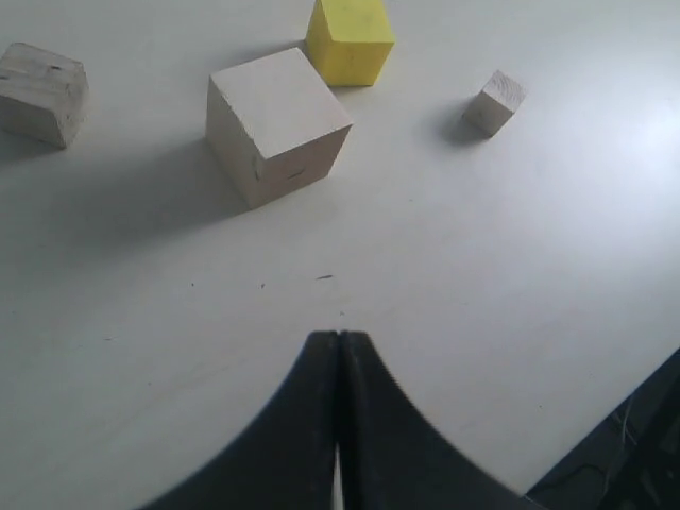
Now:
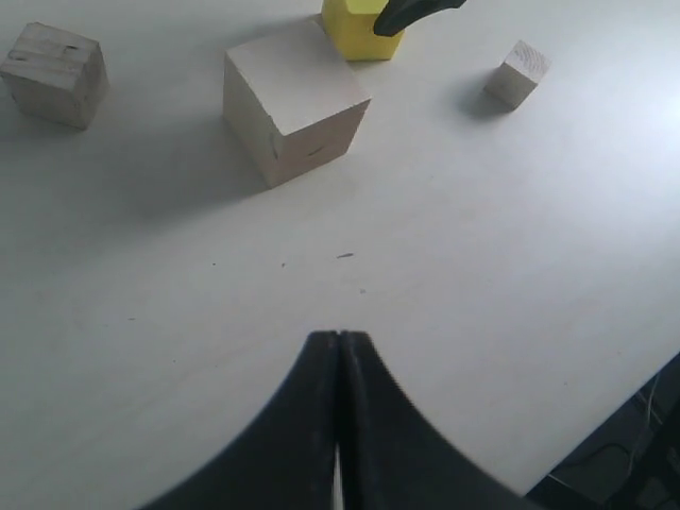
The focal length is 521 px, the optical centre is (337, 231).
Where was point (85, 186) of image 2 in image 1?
[65, 205]
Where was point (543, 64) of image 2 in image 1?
[520, 93]
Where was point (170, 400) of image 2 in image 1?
[146, 423]
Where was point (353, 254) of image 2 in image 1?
[333, 275]
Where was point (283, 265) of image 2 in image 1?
[263, 286]
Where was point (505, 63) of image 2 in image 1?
[483, 91]
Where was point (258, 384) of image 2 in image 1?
[236, 406]
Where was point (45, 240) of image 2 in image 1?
[22, 259]
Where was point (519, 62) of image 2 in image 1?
[496, 91]
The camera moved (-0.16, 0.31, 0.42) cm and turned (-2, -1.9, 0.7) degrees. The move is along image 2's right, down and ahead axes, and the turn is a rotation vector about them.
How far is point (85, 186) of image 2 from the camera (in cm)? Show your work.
In image 1: (65, 205)
Lens distortion: small
Without the rotation = (65, 205) rotated by (2, 1.9, -0.7) degrees = (86, 190)
Parallax in y = 190 − 186 = 4 px, too small to triangulate
Depth by eye ≈ 39.6 cm
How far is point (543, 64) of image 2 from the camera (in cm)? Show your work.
In image 1: (520, 93)
Lens distortion: small
Without the rotation = (520, 93) rotated by (2, 1.9, -0.7) degrees = (540, 69)
Parallax in y = 69 − 64 = 5 px, too small to triangulate
Depth by eye ≈ 49.6 cm
